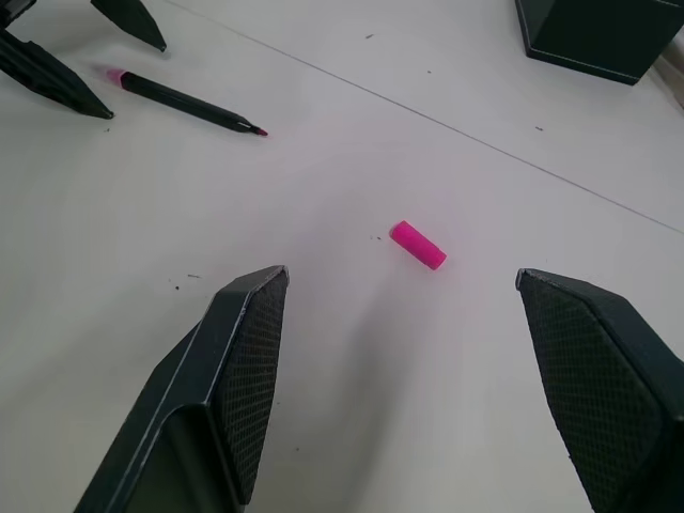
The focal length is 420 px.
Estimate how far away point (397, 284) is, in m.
0.212
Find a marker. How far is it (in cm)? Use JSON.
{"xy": [124, 79], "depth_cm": 24.4}
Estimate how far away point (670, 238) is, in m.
0.280
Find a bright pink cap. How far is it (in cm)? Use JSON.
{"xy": [402, 234], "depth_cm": 22.3}
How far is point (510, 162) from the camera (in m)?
0.290
